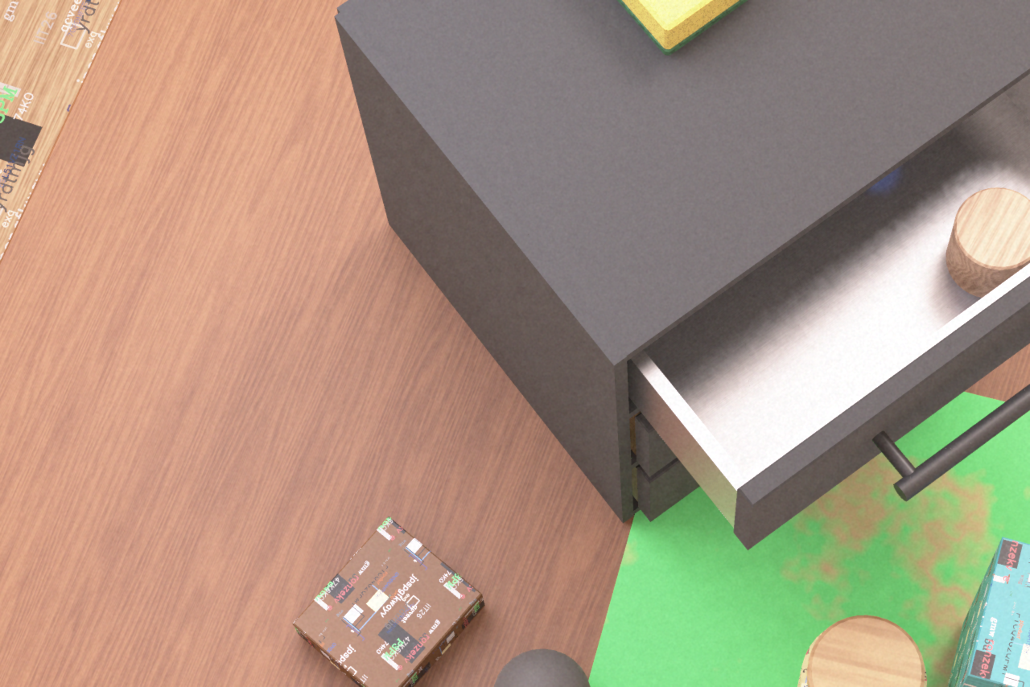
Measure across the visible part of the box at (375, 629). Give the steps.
True size ≈ 8.6 cm
Opposite edges: (340, 670), (438, 558)
Size in the image = √((438 - 340)² + (670 - 558)²) = 149 px
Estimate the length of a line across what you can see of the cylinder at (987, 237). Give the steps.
True size ≈ 5.6 cm
Opposite edges: (987, 188), (987, 294)
Size in the image = 294 - 188 = 106 px
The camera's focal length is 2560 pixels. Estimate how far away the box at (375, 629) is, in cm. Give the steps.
Distance from the camera = focal length × true size / size in the image = 2560 × 8.6 / 149 = 147.8 cm
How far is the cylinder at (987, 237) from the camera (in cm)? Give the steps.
Distance from the camera = focal length × true size / size in the image = 2560 × 5.6 / 106 = 135.2 cm
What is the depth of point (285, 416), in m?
1.559
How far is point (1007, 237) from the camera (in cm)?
131.8
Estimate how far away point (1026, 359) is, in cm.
154.5
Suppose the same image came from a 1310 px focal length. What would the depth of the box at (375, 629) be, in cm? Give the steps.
Distance from the camera = focal length × true size / size in the image = 1310 × 8.6 / 149 = 75.6 cm
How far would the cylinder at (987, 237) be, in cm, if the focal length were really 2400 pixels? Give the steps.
Distance from the camera = focal length × true size / size in the image = 2400 × 5.6 / 106 = 126.8 cm
